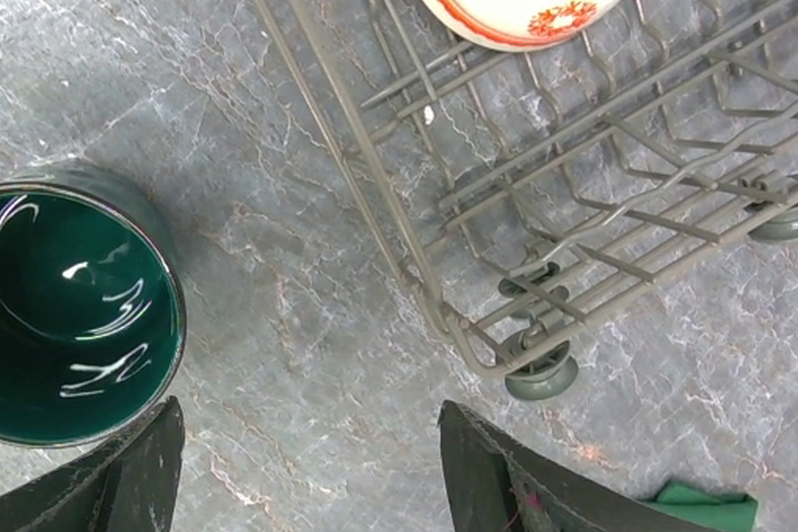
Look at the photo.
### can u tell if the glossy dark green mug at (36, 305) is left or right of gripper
Left.

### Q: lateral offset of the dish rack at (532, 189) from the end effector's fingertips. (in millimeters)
Right by 110 mm.

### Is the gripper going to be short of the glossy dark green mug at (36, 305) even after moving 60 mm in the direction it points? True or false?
True.

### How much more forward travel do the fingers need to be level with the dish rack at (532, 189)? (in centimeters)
17.0 cm.

